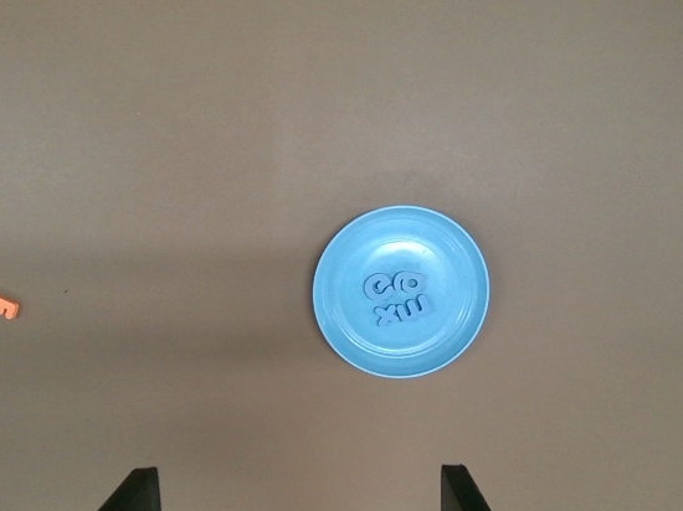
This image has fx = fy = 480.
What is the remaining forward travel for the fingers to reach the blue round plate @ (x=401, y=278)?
0.395 m
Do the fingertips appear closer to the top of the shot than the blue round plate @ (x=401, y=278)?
no
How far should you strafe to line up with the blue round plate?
right 0.095 m
